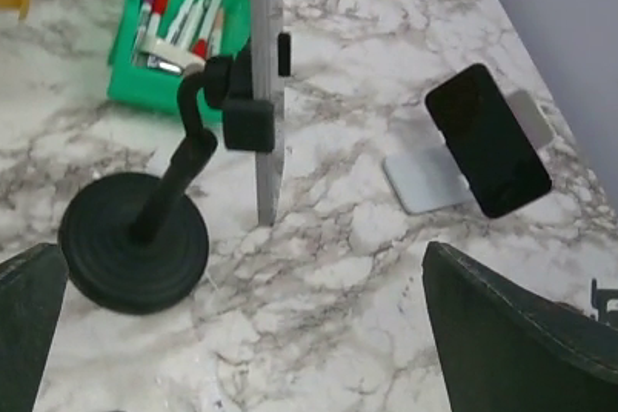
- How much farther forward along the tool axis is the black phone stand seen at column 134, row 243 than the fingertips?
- Around 0.166 m forward.
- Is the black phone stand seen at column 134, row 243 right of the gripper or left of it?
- Left, as far as I can tell.
